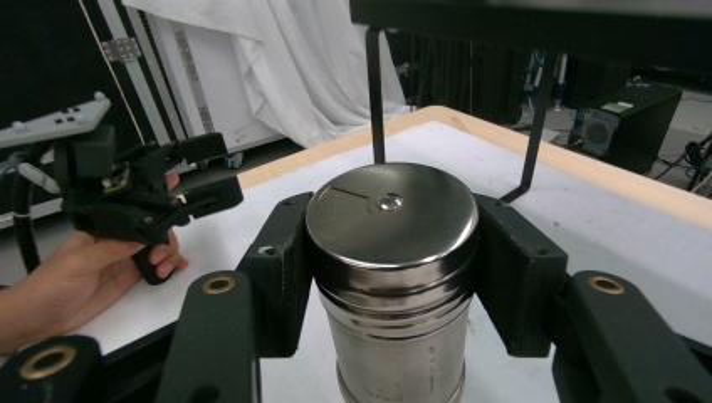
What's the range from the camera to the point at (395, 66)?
2.01 m.
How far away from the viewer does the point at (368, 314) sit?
0.07 m.
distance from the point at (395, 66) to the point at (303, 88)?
0.58 m.
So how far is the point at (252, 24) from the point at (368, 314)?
1.70 m.
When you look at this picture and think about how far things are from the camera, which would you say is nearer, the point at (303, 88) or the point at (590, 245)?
The point at (590, 245).
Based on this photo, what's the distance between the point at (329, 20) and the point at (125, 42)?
0.85 m.
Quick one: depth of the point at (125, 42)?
1.41 m.
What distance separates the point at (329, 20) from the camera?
1.69 m.
